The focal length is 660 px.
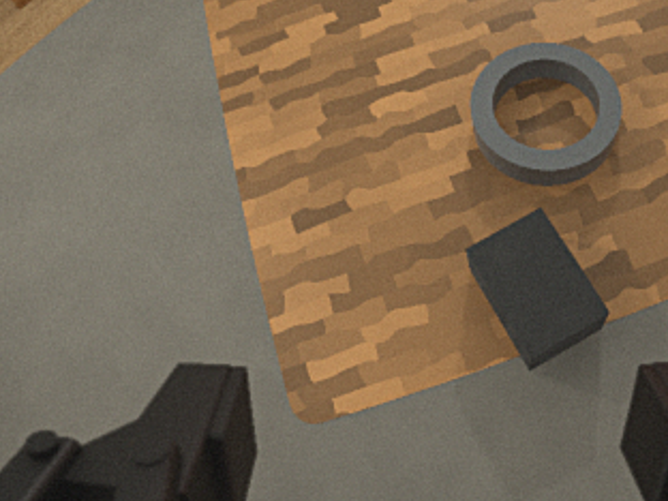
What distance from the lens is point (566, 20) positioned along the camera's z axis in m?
0.483

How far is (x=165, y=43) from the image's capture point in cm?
58.2

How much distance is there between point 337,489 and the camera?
405mm

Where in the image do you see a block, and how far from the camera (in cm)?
(536, 287), 37.6 cm

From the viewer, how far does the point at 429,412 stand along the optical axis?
408 millimetres

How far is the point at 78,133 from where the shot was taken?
0.572 metres

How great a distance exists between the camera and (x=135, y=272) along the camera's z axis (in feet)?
1.645

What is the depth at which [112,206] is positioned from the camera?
530 millimetres

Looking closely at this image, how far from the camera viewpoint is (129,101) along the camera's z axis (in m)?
0.568
